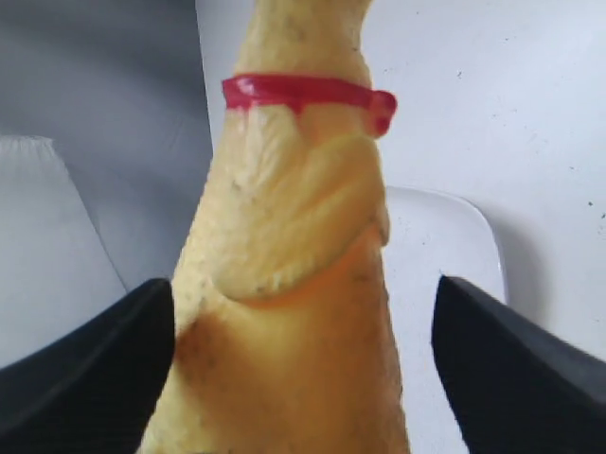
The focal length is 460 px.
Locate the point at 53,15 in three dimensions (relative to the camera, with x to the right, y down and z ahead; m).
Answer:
(-0.425, -0.326, 0.807)

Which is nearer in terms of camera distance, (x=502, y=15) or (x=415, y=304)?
(x=502, y=15)

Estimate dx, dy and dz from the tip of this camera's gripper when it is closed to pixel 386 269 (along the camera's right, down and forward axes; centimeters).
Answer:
(6.5, 1.7, 24.2)

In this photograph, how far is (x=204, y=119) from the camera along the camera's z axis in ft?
2.95

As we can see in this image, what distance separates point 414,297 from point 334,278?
25.1 centimetres

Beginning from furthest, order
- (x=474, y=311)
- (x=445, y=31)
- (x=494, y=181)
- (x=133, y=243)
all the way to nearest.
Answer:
1. (x=133, y=243)
2. (x=445, y=31)
3. (x=494, y=181)
4. (x=474, y=311)

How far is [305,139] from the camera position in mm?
105

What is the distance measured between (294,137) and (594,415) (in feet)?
0.24

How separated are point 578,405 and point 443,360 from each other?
52 millimetres

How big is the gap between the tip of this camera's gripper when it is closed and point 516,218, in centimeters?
20.6

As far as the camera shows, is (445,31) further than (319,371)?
Yes

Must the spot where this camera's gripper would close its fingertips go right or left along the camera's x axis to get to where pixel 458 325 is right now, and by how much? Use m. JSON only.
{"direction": "right", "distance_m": 0.033}

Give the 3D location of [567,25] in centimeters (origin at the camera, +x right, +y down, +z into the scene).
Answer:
(14.7, -10.0, 26.0)

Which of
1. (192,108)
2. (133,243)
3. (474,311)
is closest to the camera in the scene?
(474,311)

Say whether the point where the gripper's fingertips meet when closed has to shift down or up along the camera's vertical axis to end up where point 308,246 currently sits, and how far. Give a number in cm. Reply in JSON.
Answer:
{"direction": "up", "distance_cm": 2.3}

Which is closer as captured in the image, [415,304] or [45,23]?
[415,304]

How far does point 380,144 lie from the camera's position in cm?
38.4

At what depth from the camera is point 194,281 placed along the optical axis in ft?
0.37

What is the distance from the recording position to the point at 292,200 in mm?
104

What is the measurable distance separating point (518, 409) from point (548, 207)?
0.21 metres

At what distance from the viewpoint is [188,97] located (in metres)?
0.89

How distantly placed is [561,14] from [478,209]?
4.67 inches

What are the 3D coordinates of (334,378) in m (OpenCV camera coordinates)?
(0.007, 0.038, 0.103)

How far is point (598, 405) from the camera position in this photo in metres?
0.06

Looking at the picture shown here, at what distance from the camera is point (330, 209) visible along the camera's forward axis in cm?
10.3

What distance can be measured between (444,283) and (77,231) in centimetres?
71.2

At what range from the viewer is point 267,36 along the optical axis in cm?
10.8
